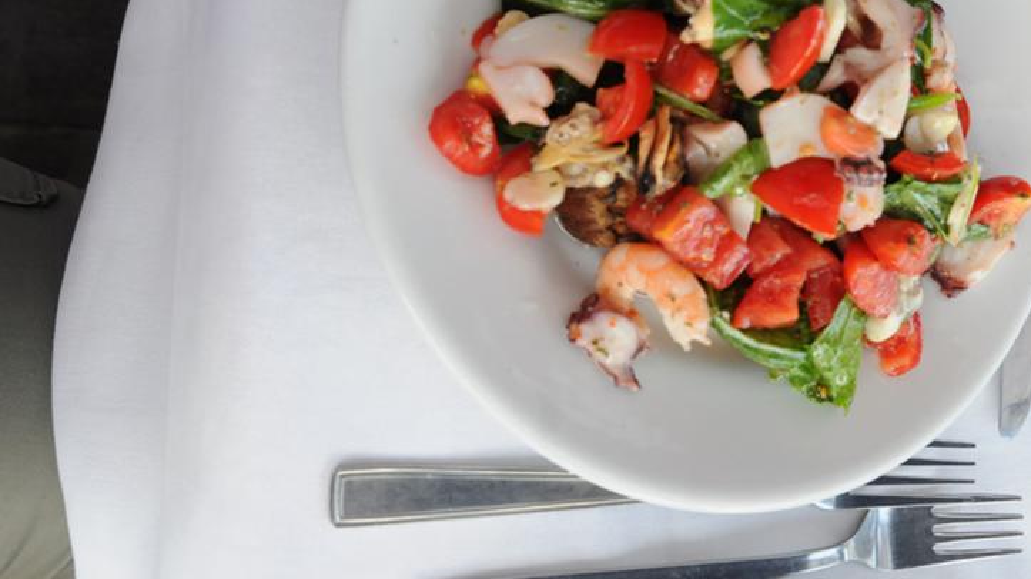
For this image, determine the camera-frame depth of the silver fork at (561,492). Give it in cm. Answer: 43.0 cm
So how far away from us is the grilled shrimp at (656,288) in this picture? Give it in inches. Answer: 15.4 in
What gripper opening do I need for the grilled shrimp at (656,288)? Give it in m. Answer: 0.018 m
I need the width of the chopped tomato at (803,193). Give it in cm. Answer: 2.3 cm
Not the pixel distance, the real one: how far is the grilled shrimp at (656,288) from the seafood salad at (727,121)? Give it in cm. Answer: 5.2 cm
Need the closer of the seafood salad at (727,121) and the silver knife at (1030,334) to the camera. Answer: the seafood salad
